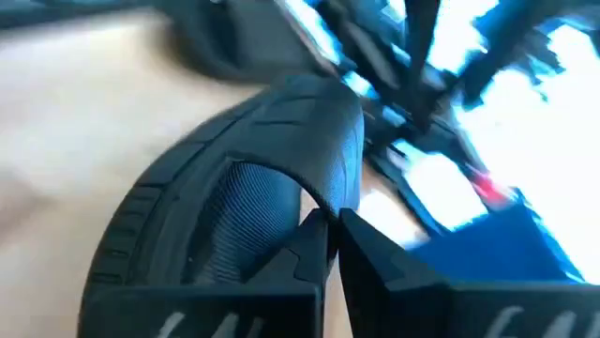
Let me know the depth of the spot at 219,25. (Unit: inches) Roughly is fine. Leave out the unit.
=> 13
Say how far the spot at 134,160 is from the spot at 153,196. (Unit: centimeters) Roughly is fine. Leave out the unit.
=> 14
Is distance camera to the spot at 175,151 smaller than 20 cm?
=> Yes.
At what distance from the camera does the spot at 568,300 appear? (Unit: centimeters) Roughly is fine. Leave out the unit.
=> 4
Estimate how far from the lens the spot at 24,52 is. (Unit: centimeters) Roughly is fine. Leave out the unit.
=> 19
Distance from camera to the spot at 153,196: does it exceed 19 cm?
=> No.
